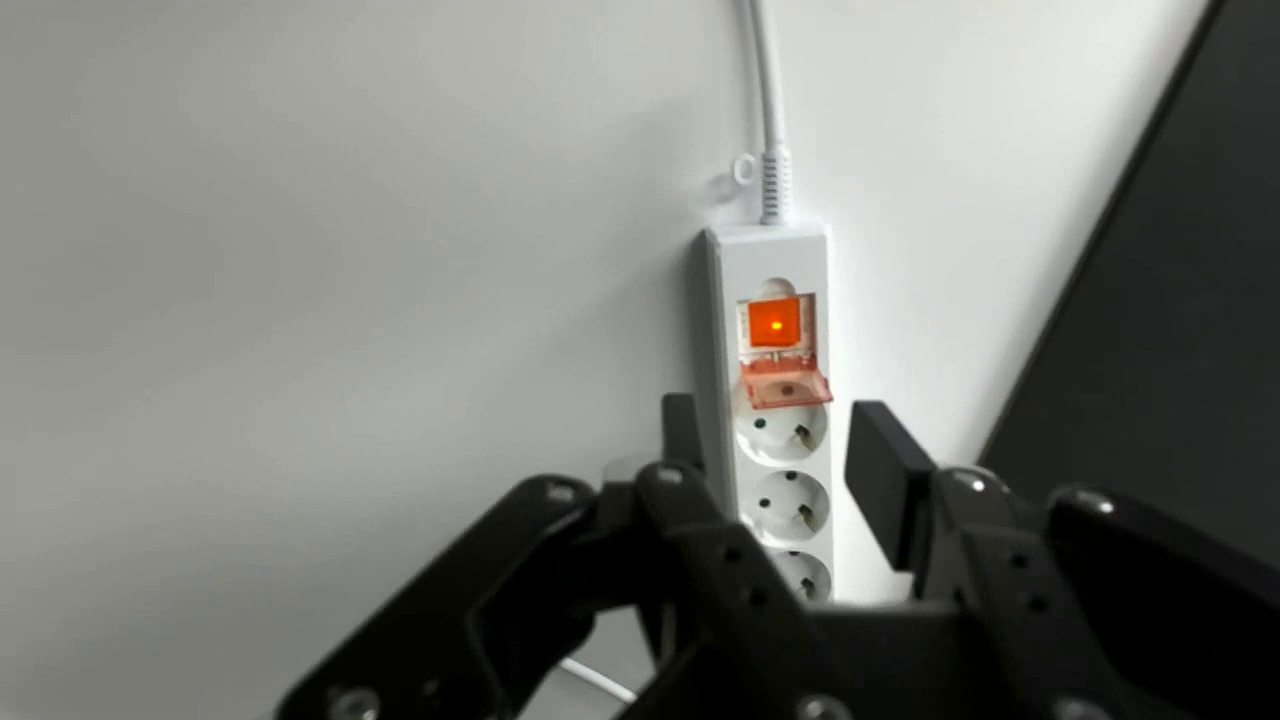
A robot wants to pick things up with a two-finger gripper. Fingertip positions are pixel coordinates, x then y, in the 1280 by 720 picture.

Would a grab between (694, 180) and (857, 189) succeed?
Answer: No

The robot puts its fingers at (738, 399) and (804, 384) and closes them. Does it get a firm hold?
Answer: No

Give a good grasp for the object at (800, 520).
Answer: [[697, 392], [848, 379]]

